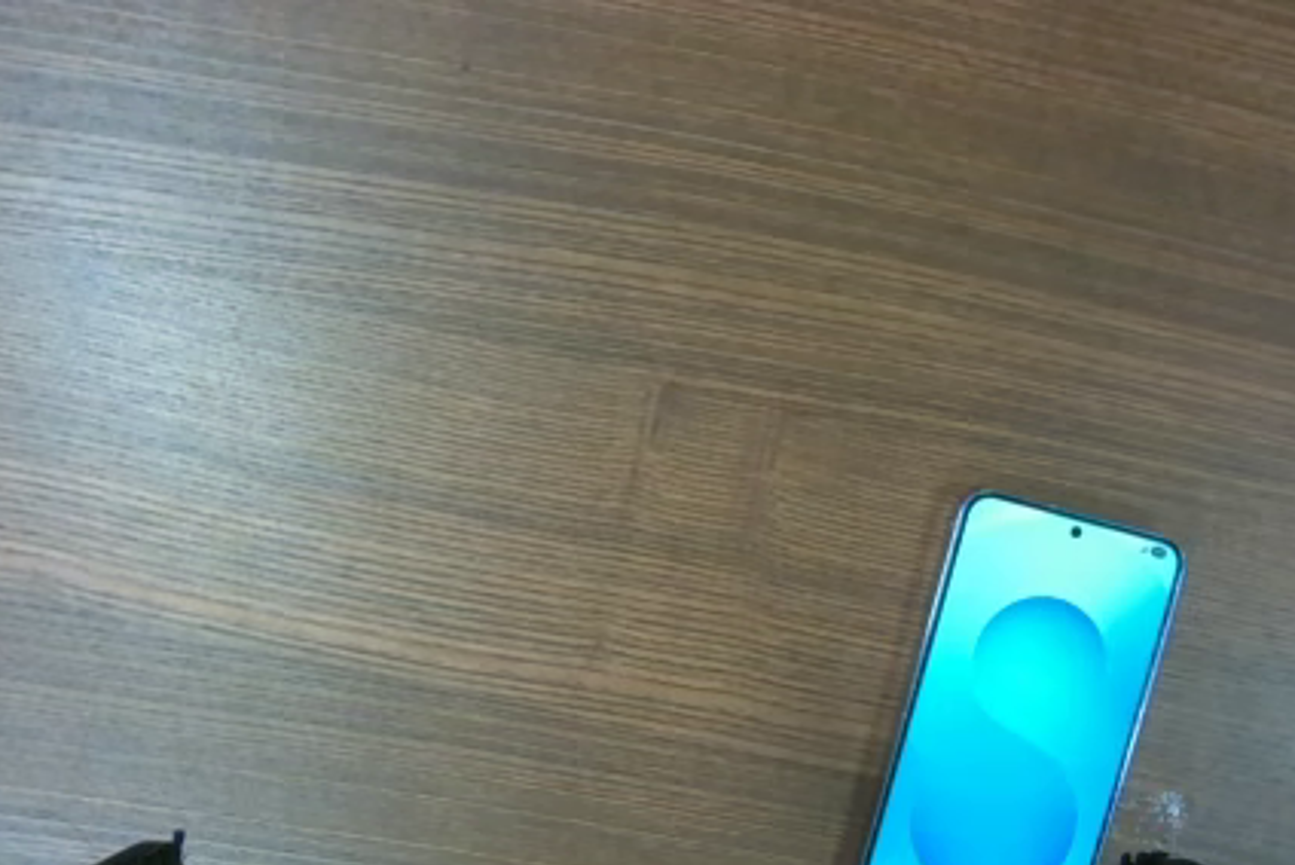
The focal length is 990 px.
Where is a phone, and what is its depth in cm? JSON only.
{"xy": [1058, 582], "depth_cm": 29.6}
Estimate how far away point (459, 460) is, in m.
0.29
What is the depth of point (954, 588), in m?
0.30
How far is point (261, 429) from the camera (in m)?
0.29
